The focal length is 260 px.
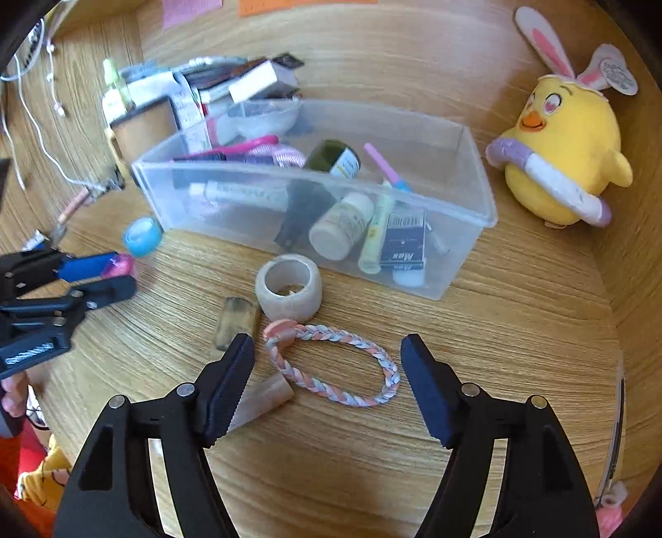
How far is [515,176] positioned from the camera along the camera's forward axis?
19.5 cm

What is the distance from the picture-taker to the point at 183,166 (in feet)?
0.458

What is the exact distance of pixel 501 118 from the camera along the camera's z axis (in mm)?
242

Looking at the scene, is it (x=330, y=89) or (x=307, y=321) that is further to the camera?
(x=330, y=89)

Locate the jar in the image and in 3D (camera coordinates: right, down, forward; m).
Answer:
(122,265), at (-0.153, -0.007, 0.147)

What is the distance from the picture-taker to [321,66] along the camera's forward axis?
10.90 inches

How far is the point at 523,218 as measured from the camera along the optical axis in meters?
0.214

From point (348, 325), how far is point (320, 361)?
2.8cm

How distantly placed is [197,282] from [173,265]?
36mm

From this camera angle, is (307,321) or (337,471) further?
(307,321)

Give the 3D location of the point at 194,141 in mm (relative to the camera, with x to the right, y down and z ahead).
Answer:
(-132, -133, 206)

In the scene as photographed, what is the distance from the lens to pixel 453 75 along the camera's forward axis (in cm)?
22.8

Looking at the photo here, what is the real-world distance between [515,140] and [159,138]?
1.321ft

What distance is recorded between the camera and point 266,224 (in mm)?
161

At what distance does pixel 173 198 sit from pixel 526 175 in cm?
30.9

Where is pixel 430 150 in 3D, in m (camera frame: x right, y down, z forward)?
(0.104, -0.124, 0.219)

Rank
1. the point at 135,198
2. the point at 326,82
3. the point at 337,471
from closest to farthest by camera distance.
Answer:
the point at 337,471
the point at 135,198
the point at 326,82

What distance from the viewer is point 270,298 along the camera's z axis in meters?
0.134
